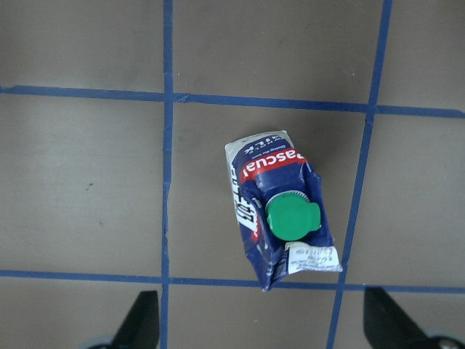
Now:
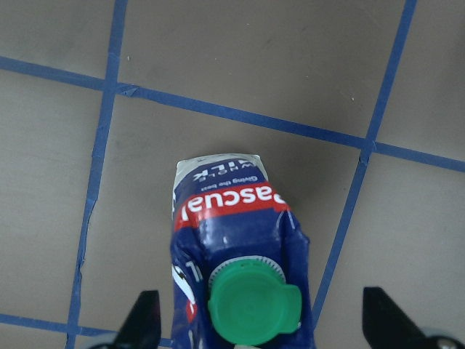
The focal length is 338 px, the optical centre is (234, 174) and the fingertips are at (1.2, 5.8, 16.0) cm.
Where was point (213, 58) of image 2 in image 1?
[241, 62]
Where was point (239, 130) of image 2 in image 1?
[267, 114]
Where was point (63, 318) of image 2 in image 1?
[158, 273]
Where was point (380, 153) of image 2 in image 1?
[382, 113]
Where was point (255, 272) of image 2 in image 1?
[291, 199]
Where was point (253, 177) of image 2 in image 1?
[282, 146]
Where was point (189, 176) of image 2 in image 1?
[241, 152]
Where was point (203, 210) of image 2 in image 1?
[255, 169]
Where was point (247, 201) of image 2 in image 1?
[281, 160]
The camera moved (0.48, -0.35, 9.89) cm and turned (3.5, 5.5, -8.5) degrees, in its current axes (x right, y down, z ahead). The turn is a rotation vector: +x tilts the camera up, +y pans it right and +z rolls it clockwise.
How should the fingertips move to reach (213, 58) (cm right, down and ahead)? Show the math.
Same point in image 1: (241, 62)
Lens distortion: small
With the camera's turn undone = (241, 62) rotated by (-3.5, -5.5, 8.5) degrees = (223, 84)
Parallax in y = 84 - 58 = 26 px
Pixels from centre = 84 - 174 = -90 px
Depth = (focal length * move down - pixels from centre * move ahead) / parallax = (338 * (-0.35) - (-90) * 9.89) / 26 = (-118.3 - (-890.1)) / 26 = 771.8 / 26 = 29.7 cm
Right of the camera = (x - centre x) * depth / focal length = (213 - 234) * 29.7 / 338 = -1.8 cm
Down from the camera = (y - centre y) * depth / focal length = (58 - 174) * 29.7 / 338 = -10.2 cm
From the fingertips = (right, down, depth) - fingertips = (-1.8, -10.2, 29.7) - (1.2, 5.8, 16.0) = (-3.0, -16.0, 13.7) cm
Is that point where the fingertips would close? no
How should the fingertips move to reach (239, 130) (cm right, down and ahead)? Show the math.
Same point in image 1: (267, 114)
Lens distortion: small
With the camera's turn undone = (267, 114) rotated by (-3.5, -5.5, 8.5) degrees = (241, 138)
Parallax in y = 138 - 130 = 8 px, too small to triangulate
Estimated depth ~ 30.3 cm
Right of the camera = (x - centre x) * depth / focal length = (239 - 234) * 30.3 / 338 = 0.4 cm
Down from the camera = (y - centre y) * depth / focal length = (130 - 174) * 30.3 / 338 = -3.9 cm
From the fingertips = (right, down, depth) - fingertips = (0.4, -3.9, 30.3) - (1.2, 5.8, 16.0) = (-0.8, -9.7, 14.3) cm
Is that point where the fingertips would close? no
